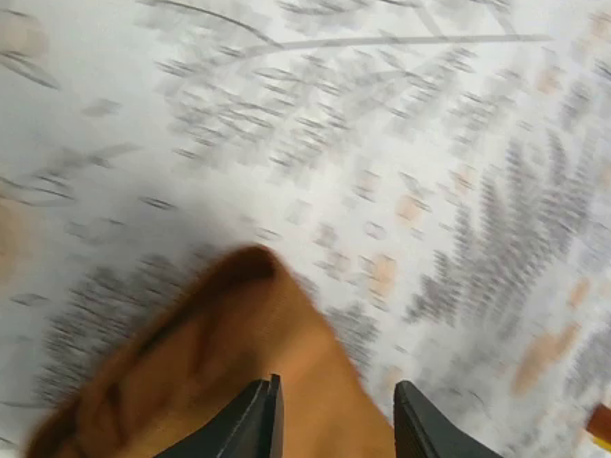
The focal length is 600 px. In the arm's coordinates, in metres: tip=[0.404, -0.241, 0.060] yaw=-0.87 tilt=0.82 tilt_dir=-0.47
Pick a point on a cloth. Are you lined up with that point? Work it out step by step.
Cloth: pixel (243, 331)
Spot straight below the gripper: (226, 314)
Error right in the picture ≈ -0.008 m (measured in the arm's xy plane; from this camera angle, the point appears right of the landing spot)
Error up in the picture ≈ 0.008 m (measured in the arm's xy plane; from this camera angle, the point appears below the landing spot)
Picture right, in the arm's axes = (cos(yaw), sin(yaw)) = (cos(-0.87), sin(-0.87)) = (0.645, -0.764)
Picture up, in the arm's axes = (-sin(yaw), cos(yaw)) = (0.764, 0.645)
Move = error right · picture right + error up · picture up = -0.008 · (0.645, -0.764) + 0.008 · (0.764, 0.645) = (0.001, 0.011) m
Target = tip + move = (0.404, -0.241) + (0.001, 0.011) = (0.405, -0.230) m
Distance to move = √(0.001² + 0.011²) = 0.011 m
Lined up (within 0.02 m)? 0.011 < 0.02, so yes
